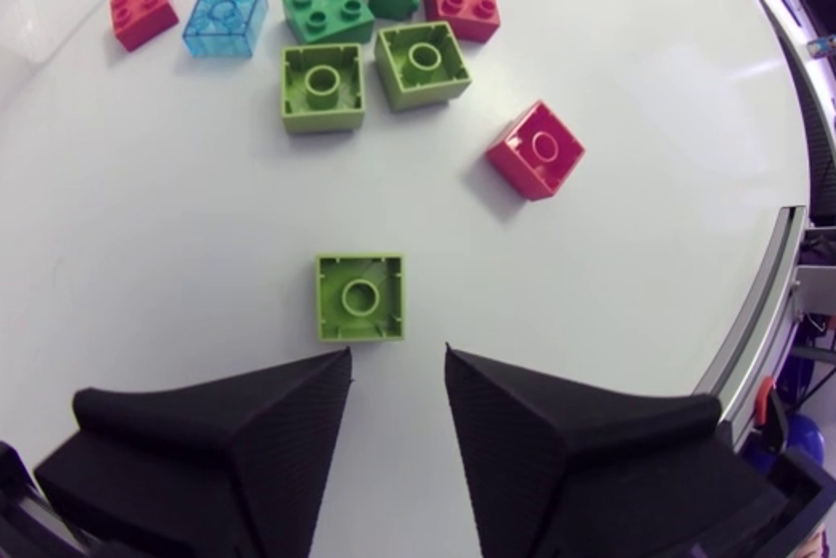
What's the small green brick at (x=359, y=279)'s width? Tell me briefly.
Close to 0.033 m.

